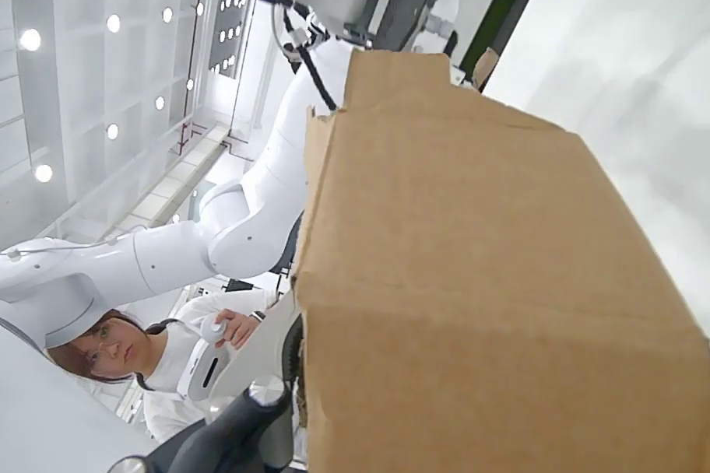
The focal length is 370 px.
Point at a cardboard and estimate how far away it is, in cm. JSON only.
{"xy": [504, 348], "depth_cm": 5.9}
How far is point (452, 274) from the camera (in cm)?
6.6
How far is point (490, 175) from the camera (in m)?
0.090
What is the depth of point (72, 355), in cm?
81.2
